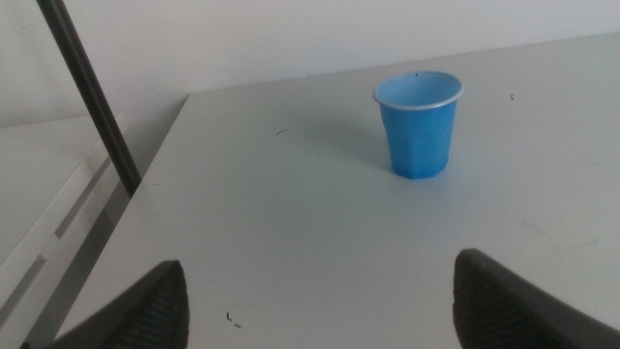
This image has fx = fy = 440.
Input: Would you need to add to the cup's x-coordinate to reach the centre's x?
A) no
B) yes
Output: A
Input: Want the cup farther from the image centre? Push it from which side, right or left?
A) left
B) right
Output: A
